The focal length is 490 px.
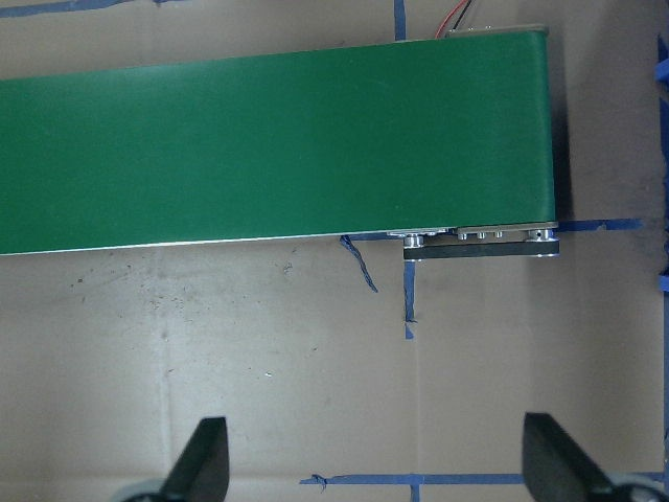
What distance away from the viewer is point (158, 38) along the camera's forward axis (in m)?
0.47

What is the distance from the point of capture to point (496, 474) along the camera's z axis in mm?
466

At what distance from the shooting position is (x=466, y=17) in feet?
1.48

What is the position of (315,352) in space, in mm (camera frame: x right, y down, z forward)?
(-21, 99, 475)

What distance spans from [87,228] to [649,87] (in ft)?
1.69

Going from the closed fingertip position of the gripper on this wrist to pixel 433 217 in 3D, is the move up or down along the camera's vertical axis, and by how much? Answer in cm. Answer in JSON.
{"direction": "up", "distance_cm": 8.5}

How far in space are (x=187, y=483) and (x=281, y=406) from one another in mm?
383

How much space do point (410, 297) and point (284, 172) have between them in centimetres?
17.1

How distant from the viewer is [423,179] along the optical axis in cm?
38.9

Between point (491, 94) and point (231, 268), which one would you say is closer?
point (491, 94)

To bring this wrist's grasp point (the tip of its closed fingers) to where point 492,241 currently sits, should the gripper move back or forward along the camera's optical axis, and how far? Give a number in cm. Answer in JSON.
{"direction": "forward", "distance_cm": 23.2}

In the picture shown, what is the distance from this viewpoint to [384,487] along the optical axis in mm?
474

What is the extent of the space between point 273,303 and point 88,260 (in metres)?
0.19

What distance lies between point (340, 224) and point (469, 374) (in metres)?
0.20

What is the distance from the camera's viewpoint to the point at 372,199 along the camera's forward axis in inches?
15.44

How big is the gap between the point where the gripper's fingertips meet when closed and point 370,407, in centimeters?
32.7

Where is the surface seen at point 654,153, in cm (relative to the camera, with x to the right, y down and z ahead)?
(29.1, -9.0, 44.3)

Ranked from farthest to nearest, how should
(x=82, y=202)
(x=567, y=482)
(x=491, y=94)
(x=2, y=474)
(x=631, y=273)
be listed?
(x=2, y=474) → (x=631, y=273) → (x=82, y=202) → (x=491, y=94) → (x=567, y=482)

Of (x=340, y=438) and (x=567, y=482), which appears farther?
(x=340, y=438)

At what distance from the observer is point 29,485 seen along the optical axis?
1.650 ft

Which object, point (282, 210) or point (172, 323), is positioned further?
point (172, 323)

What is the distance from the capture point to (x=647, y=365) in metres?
0.45

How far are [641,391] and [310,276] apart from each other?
0.33 meters

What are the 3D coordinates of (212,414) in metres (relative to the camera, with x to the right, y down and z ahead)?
(-0.124, 0.163, 0.485)

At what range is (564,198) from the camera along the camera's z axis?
45.1cm

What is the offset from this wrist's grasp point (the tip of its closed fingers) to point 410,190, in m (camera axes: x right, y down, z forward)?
(0.047, -0.106, 0.230)

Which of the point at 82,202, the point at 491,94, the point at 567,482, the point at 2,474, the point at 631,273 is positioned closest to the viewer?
the point at 567,482
